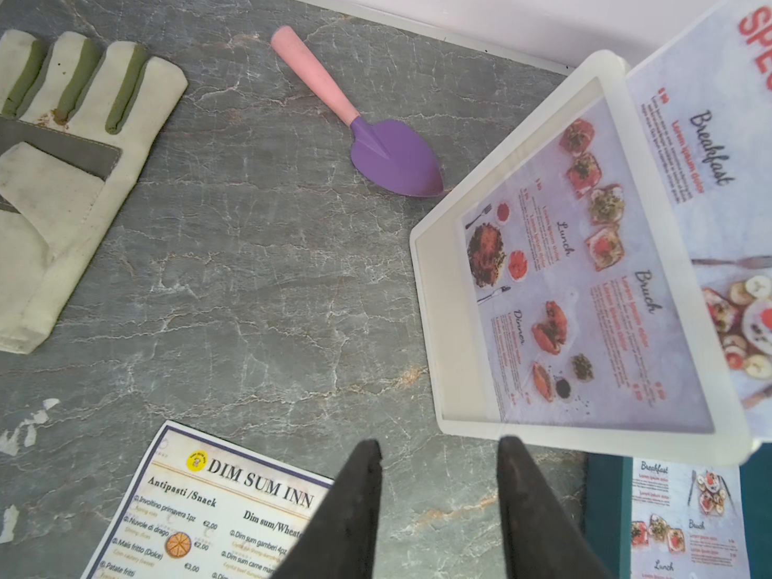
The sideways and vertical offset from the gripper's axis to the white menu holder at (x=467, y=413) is 1.0 in right and 5.0 in down.
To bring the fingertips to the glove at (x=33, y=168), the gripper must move 12.6 in left, 0.8 in up and 8.7 in forward.
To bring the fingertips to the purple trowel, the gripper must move 1.5 in left, 0.5 in up and 11.8 in forward.
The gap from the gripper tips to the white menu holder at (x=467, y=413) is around 7.0 in.
